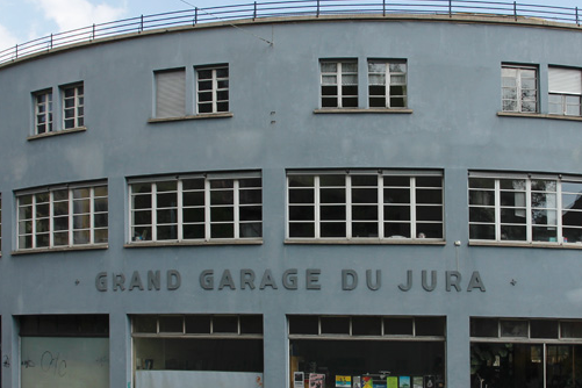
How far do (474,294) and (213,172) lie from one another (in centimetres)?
755

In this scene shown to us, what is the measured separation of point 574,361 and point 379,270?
559cm

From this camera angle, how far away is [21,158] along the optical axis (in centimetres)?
2941

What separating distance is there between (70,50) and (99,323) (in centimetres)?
790

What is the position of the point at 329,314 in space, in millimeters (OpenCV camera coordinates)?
(974, 3031, 23991)

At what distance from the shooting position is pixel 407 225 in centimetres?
2400

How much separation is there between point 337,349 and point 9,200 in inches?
455

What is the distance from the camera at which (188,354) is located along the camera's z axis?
84.3 feet

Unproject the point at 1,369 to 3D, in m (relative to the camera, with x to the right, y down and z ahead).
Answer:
(-8.61, 5.29, 29.71)

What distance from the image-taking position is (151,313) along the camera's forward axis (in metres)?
25.8

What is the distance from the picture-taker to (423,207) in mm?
24050

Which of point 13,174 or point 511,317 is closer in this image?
point 511,317

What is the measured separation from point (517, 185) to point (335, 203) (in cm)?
474

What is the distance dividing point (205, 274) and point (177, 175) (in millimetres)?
2809

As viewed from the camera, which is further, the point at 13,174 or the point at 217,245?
the point at 13,174

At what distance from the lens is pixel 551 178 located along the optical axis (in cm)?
2417

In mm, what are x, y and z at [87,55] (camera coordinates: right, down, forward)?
(-5723, -3942, 28014)

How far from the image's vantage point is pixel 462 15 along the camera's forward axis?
24.6 meters

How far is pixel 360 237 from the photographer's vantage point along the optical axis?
78.9ft

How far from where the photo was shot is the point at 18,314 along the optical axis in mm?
28928
